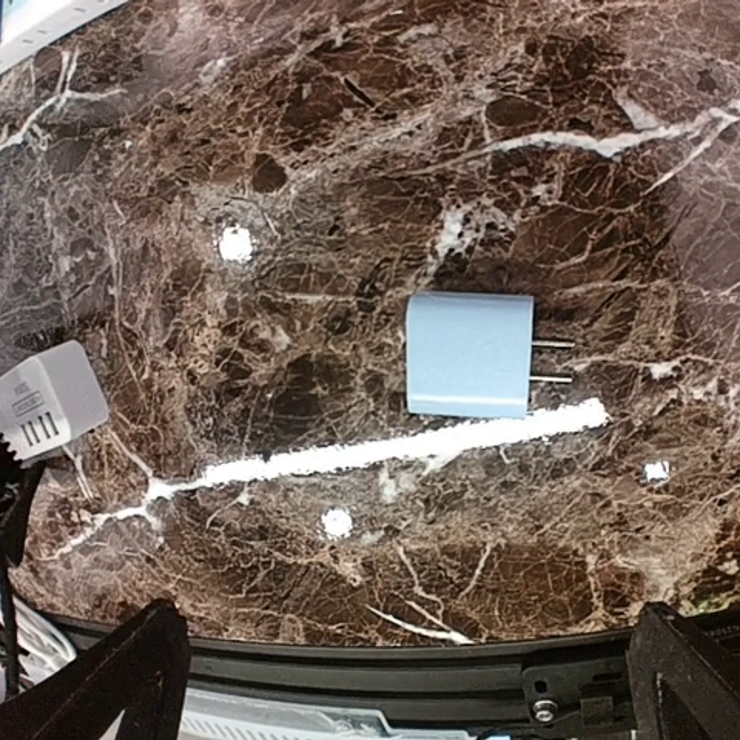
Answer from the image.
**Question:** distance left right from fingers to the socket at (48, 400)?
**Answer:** 185 millimeters left

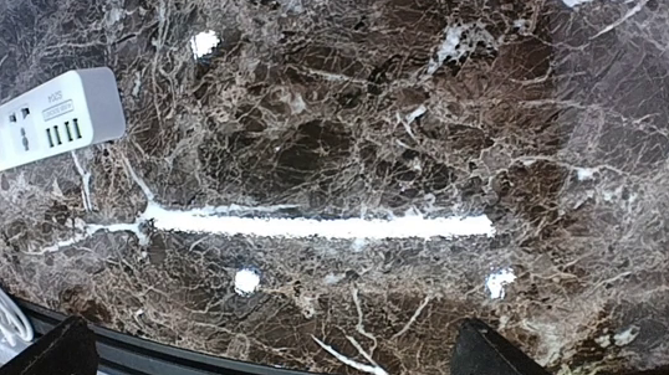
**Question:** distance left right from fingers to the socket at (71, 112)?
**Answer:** 129 millimeters left

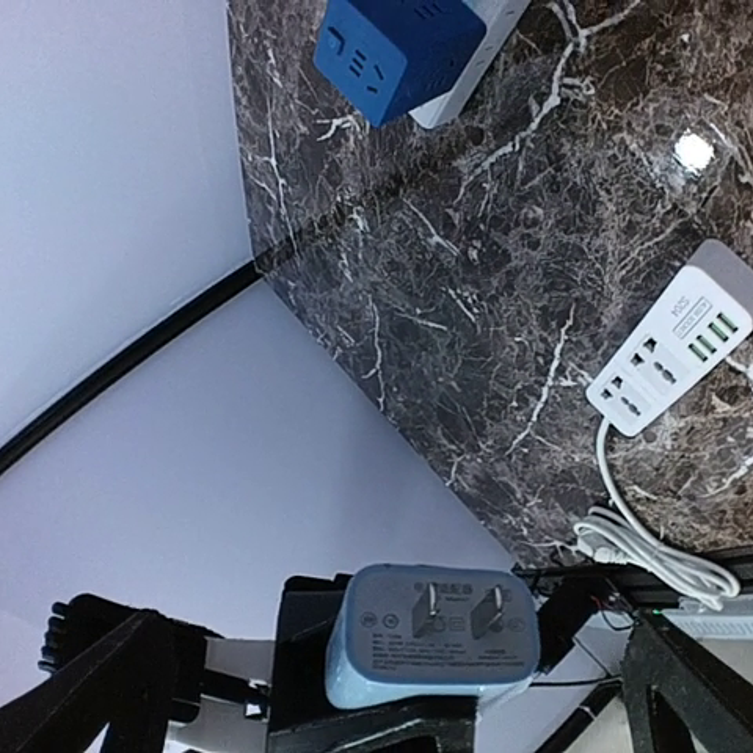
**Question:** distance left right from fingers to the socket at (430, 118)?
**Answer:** 18 millimeters right

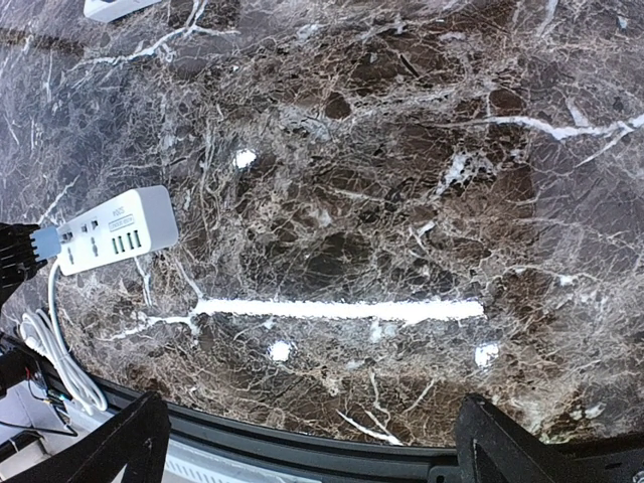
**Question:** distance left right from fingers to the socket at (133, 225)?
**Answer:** 134 millimeters left

